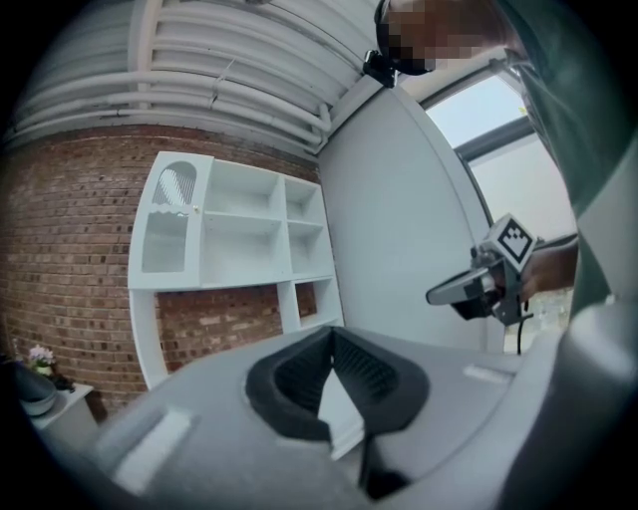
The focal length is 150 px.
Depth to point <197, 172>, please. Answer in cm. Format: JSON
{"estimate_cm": 54.1}
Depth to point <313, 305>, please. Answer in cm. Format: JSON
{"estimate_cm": 113.5}
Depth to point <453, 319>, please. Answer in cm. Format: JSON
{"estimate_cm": 63.3}
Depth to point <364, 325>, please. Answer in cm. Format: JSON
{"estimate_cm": 107.5}
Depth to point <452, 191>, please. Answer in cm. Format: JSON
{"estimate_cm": 65.5}
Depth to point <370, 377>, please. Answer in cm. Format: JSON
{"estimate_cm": 6.7}
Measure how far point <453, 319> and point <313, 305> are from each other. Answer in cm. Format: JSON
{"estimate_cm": 93.2}
